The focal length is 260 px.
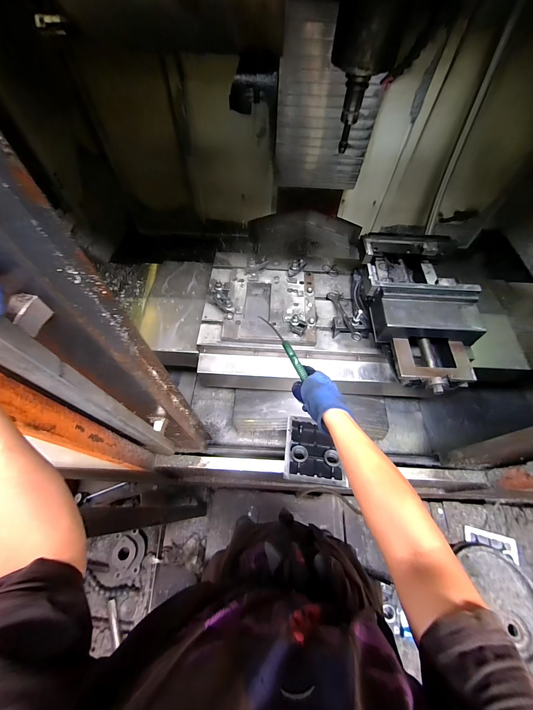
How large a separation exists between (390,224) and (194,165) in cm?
112.9

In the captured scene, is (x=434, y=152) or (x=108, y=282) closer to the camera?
(x=108, y=282)

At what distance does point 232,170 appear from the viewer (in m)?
1.389

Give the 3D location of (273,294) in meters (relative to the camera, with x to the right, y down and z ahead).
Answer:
(0.028, -0.229, 1.004)

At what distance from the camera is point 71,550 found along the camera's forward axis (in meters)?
0.264

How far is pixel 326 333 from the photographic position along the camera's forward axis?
0.947 m

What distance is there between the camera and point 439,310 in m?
0.782

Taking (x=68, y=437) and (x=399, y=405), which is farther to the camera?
(x=399, y=405)

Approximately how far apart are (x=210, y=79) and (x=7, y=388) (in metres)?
1.359

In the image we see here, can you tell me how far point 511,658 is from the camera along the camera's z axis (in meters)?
0.204

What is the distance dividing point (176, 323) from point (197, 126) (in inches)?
38.01

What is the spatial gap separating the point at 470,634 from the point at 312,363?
0.807 metres

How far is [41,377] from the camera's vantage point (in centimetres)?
27.0

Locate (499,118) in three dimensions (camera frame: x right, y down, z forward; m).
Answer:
(1.150, -1.165, 1.308)

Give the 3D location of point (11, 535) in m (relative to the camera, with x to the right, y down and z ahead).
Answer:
(-0.221, 0.156, 0.230)

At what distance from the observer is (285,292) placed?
3.314ft

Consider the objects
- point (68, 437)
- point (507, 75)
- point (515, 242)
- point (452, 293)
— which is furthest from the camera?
point (515, 242)

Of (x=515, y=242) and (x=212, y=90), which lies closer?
(x=212, y=90)

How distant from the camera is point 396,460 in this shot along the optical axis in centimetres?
102.9

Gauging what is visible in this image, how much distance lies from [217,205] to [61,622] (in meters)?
1.713

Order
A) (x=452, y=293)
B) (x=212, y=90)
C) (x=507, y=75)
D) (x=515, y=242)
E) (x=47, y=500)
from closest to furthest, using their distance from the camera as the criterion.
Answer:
1. (x=47, y=500)
2. (x=452, y=293)
3. (x=212, y=90)
4. (x=507, y=75)
5. (x=515, y=242)

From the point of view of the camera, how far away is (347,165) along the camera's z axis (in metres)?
1.268

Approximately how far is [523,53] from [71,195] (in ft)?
6.954
